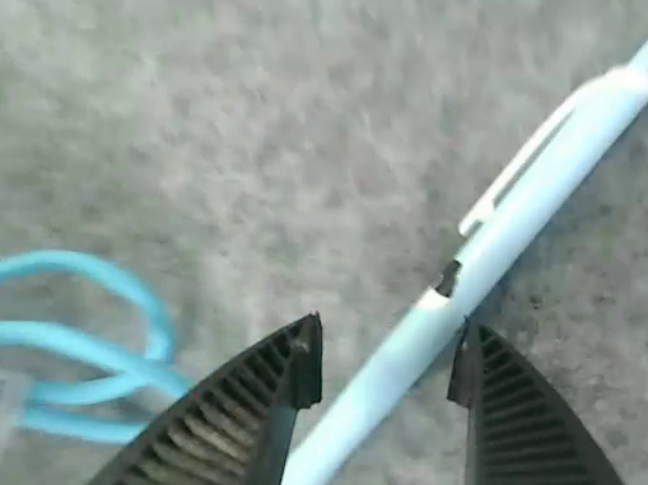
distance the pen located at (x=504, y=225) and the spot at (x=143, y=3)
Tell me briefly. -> Around 110 millimeters, point to point.
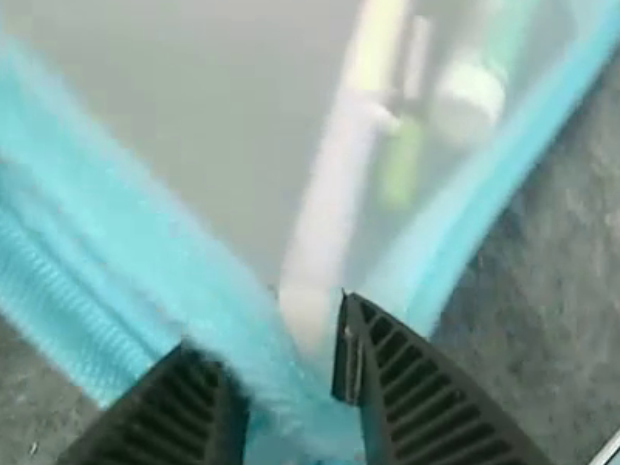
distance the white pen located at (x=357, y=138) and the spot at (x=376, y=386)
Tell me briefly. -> Around 106 millimeters, point to point.
